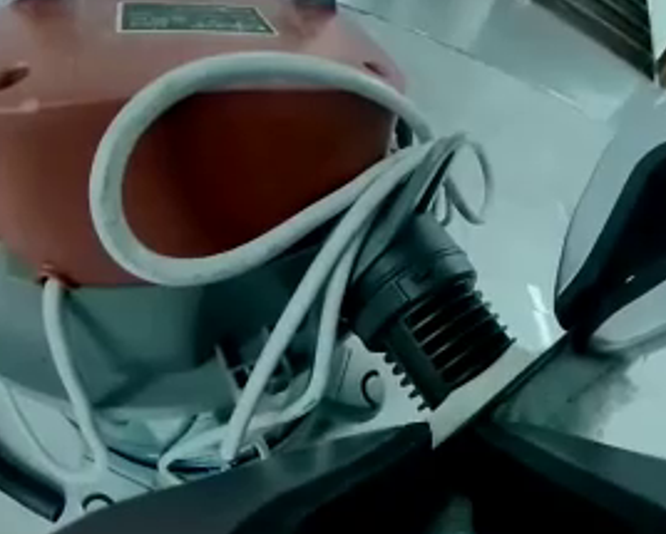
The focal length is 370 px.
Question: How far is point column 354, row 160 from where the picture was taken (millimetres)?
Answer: 143 mm.

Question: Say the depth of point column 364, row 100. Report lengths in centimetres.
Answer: 13.1 cm.

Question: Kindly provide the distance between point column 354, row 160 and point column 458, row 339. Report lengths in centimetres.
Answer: 8.0 cm.

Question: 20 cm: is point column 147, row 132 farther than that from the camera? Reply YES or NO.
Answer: NO.

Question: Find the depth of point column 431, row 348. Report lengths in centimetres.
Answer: 13.7 cm.

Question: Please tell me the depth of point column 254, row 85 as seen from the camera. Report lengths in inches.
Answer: 4.2 in.

